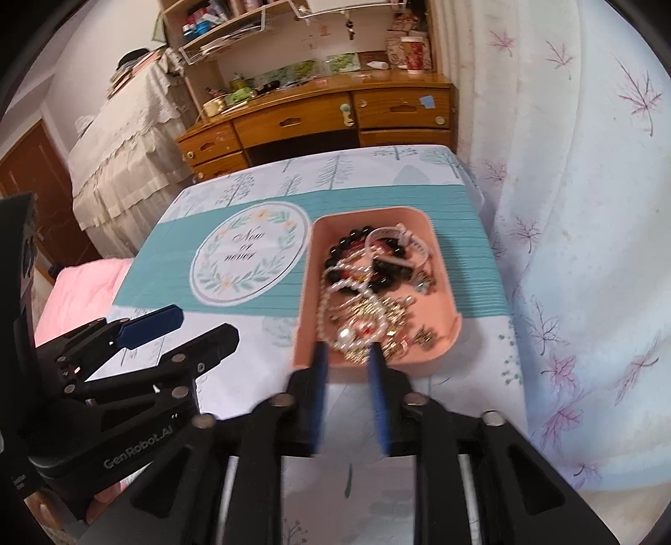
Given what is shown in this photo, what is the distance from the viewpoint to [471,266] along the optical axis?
10.55 inches

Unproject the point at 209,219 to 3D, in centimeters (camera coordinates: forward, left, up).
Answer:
(43.5, 26.5, 13.4)

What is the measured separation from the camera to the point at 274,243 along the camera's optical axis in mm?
348

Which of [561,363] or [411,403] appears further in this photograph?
[561,363]

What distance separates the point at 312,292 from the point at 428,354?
124 millimetres

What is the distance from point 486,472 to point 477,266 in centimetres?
25.6

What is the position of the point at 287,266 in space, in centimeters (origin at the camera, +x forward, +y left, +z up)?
(31.8, 7.5, 2.8)

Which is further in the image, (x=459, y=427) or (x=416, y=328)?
(x=416, y=328)

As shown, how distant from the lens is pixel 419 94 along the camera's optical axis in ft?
2.170

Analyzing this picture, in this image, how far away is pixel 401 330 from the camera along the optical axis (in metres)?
0.236

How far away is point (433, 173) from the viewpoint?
0.386m

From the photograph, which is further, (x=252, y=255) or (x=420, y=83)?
(x=420, y=83)

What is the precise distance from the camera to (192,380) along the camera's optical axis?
0.099 metres

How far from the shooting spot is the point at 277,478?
48mm

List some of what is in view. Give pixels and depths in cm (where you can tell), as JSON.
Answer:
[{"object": "pale watch strap", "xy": [402, 239], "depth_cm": 27.6}, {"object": "black bead bracelet", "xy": [357, 239]}, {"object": "white curtain", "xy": [587, 209]}, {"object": "pink tray", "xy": [444, 289], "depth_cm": 21.8}, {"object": "white pearl strand", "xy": [331, 293]}]

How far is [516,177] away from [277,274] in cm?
44.9

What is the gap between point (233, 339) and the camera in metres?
0.140

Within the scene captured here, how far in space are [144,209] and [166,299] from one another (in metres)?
1.278
